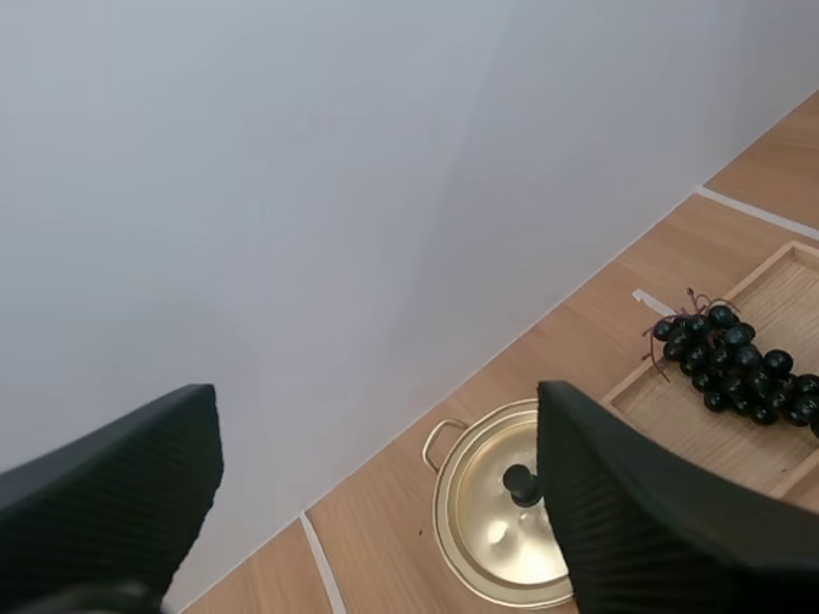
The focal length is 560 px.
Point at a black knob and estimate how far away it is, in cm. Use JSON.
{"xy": [521, 483], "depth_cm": 43.1}
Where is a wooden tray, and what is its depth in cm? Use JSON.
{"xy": [812, 304], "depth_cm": 52.0}
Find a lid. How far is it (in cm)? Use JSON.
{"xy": [495, 538], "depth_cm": 44.3}
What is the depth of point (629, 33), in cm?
54.4
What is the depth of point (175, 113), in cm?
39.1
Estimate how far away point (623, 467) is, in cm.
7.5
